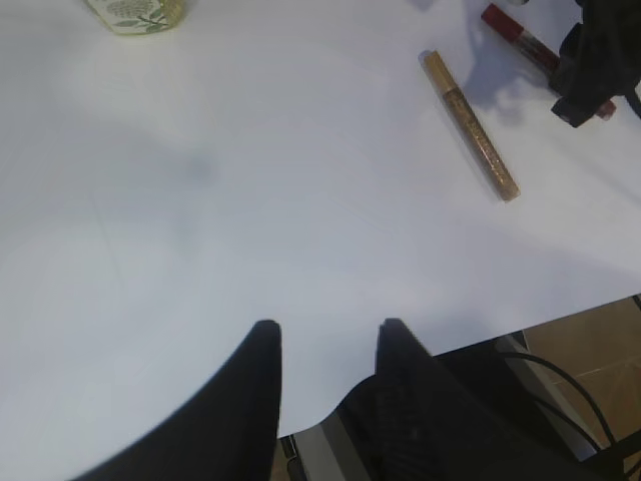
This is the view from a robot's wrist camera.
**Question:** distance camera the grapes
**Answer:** I can't tell, because I don't see any grapes.

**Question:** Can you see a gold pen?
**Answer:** yep

